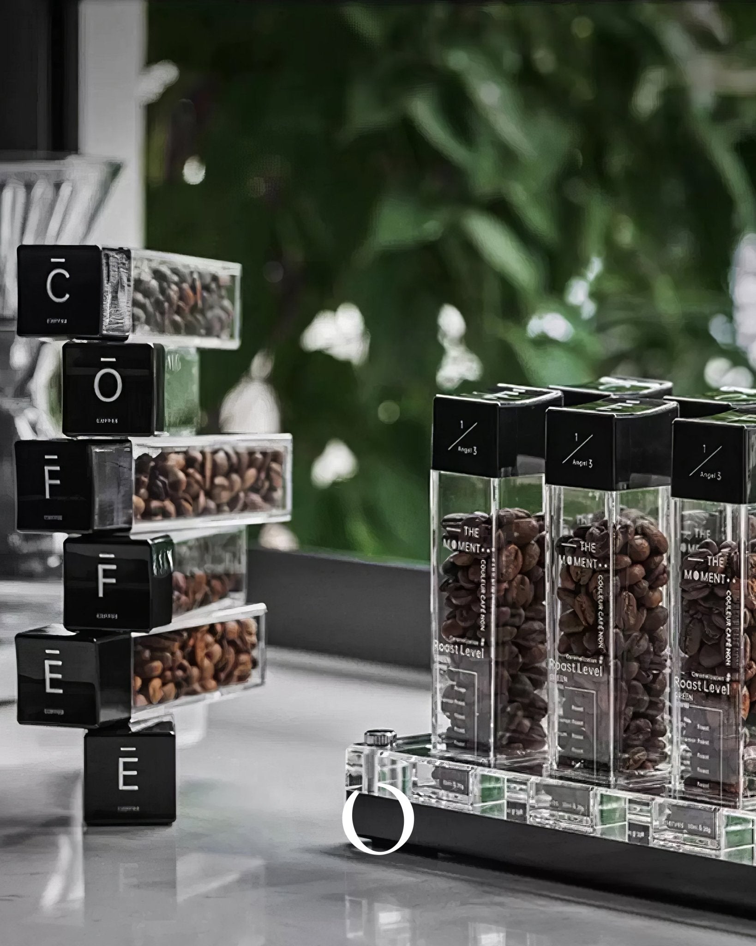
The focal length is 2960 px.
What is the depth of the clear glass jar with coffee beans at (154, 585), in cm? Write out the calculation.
Endpoints: (64, 585), (246, 575)
Real span ~ 6.6 cm
Span in pixels = sqrt((246 - 64)**2 + (585 - 575)**2) = 182 px
Depth = focal length * real span / span in pixels = 2960 * 6.6 / 182 = 107.3 cm
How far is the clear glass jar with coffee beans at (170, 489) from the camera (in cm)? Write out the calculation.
Endpoints: (15, 487), (290, 480)
Real span ~ 10.2 cm
Span in pixels = sqrt((290 - 15)**2 + (487 - 480)**2) = 275 px
Depth = focal length * real span / span in pixels = 2960 * 10.2 / 275 = 109.8 cm
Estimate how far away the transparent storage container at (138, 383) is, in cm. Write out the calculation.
Endpoints: (62, 388), (199, 388)
Real span ~ 4.9 cm
Span in pixels = 199 - 62 = 137 px
Depth = focal length * real span / span in pixels = 2960 * 4.9 / 137 = 105.9 cm
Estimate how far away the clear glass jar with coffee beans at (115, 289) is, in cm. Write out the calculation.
Endpoints: (18, 288), (240, 303)
Real span ~ 8.0 cm
Span in pixels = sqrt((240 - 18)**2 + (303 - 288)**2) = 223 px
Depth = focal length * real span / span in pixels = 2960 * 8.0 / 223 = 106.2 cm
